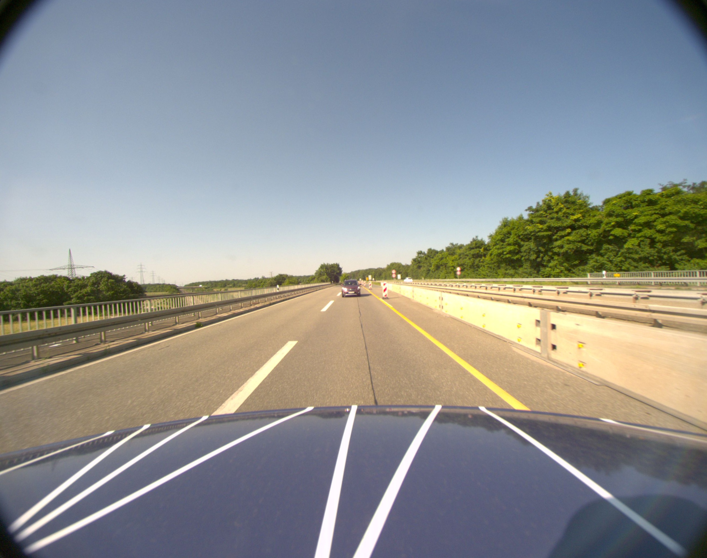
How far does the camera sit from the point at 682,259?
783 inches

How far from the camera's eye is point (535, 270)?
32466mm

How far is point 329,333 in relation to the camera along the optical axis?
25.1ft

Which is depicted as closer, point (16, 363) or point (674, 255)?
point (16, 363)

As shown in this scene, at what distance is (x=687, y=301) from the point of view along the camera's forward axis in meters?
5.87

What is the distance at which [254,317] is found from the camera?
38.1 feet

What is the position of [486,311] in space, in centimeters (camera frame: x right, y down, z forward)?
(335, 76, 634)

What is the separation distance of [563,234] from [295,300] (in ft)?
101

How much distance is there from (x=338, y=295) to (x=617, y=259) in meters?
26.5

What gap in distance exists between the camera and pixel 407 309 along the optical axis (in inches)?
504

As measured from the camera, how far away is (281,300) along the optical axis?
65.8 feet

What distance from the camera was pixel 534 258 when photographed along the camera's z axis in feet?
99.9

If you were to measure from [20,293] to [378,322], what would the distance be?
385 feet

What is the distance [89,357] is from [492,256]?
42897 millimetres

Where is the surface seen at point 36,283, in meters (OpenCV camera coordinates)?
(-95.06, 0.49, 74.13)

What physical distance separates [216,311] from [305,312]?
13.4 ft

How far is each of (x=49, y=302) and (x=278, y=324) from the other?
366ft

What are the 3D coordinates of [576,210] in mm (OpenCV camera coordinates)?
(24019, -7708, 26892)

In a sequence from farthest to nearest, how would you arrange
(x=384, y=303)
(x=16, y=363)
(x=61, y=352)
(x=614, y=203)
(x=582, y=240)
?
(x=582, y=240), (x=614, y=203), (x=384, y=303), (x=61, y=352), (x=16, y=363)

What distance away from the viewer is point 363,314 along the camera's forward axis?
11.3 meters

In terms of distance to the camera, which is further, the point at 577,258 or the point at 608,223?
the point at 577,258

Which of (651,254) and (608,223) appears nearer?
(651,254)

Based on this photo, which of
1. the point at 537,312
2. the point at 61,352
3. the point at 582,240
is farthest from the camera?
the point at 582,240
